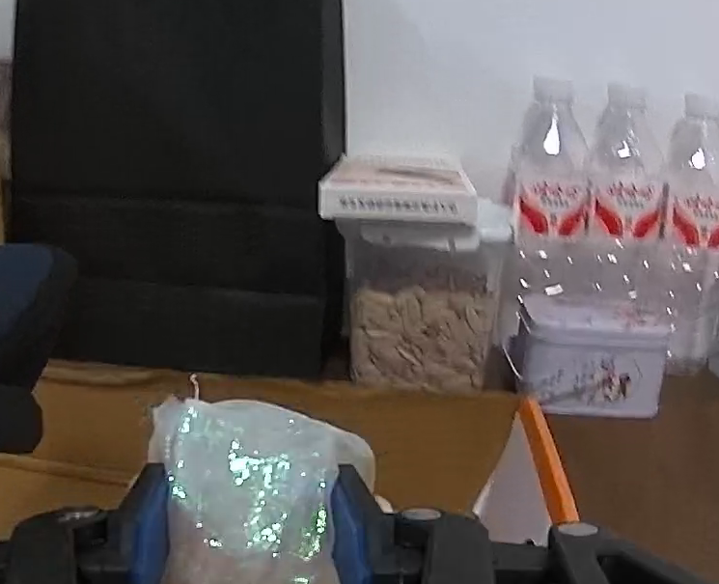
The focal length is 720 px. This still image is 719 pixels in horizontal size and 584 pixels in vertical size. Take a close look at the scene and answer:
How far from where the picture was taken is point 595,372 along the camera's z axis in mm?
477

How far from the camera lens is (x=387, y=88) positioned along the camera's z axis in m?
0.580

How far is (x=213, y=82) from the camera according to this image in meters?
0.484

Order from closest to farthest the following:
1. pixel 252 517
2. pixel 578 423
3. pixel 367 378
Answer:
pixel 252 517
pixel 578 423
pixel 367 378

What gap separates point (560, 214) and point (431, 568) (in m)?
0.484

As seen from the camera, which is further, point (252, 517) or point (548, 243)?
point (548, 243)

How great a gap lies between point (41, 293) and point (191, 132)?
32.3cm

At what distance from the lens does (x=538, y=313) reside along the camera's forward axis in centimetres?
49.9

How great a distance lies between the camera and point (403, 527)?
102 millimetres

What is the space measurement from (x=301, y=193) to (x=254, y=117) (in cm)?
6.3

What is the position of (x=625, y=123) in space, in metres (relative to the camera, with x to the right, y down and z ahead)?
(0.218, -0.135, 0.543)

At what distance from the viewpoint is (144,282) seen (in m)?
0.524

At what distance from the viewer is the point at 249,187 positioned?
0.497 metres

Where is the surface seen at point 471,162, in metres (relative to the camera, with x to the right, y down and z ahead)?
(0.095, -0.107, 0.589)

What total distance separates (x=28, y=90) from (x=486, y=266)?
37.0cm

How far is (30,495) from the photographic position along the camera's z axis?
34.3 centimetres

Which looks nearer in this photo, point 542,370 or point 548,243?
point 542,370
